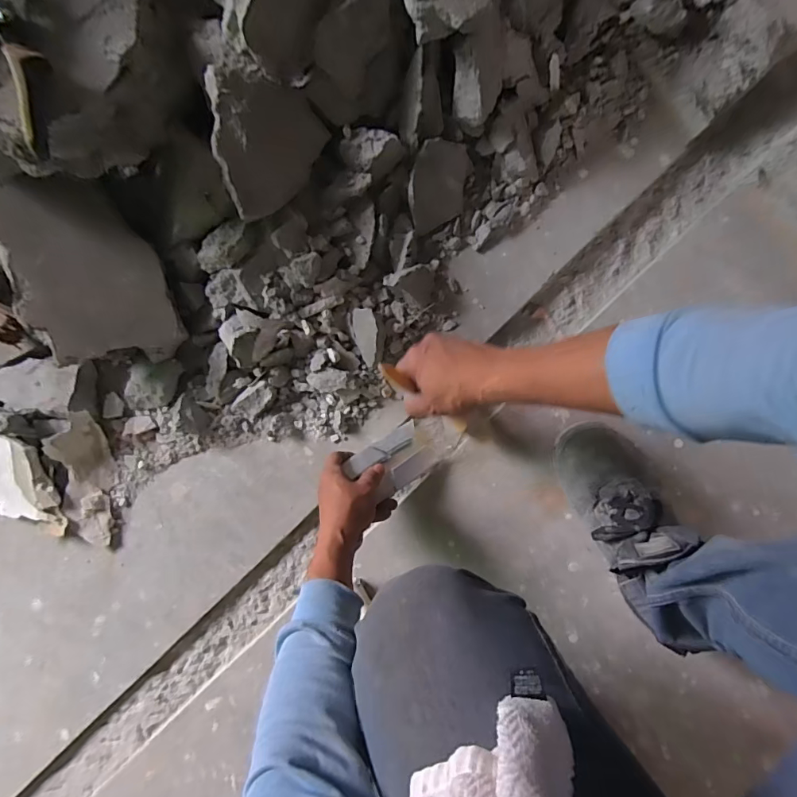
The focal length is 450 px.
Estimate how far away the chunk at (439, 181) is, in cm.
58.0
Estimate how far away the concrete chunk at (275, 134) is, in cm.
52.1
